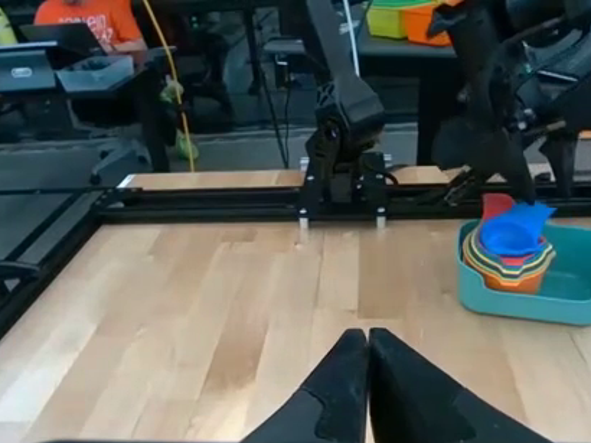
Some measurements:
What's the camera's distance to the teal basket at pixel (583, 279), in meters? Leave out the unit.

0.511

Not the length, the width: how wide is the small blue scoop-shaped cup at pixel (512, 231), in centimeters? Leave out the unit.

5.5

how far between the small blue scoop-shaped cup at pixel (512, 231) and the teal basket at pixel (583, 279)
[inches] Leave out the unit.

5.0

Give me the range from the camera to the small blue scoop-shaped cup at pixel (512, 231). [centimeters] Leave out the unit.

45.3

